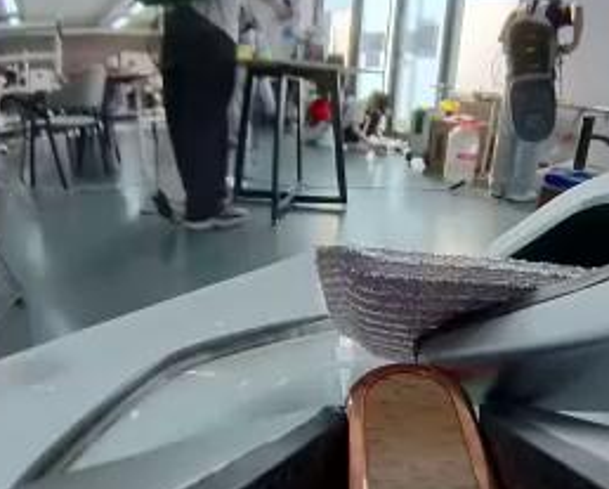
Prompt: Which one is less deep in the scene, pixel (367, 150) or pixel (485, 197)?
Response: Pixel (485, 197)

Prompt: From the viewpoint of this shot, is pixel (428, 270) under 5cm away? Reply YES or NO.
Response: NO

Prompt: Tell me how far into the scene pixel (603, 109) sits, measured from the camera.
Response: 215cm

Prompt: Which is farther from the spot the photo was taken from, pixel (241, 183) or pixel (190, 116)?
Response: Pixel (241, 183)

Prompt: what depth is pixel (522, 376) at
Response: 8cm

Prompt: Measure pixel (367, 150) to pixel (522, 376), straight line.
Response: 388cm

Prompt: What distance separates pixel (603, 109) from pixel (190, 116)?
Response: 306cm

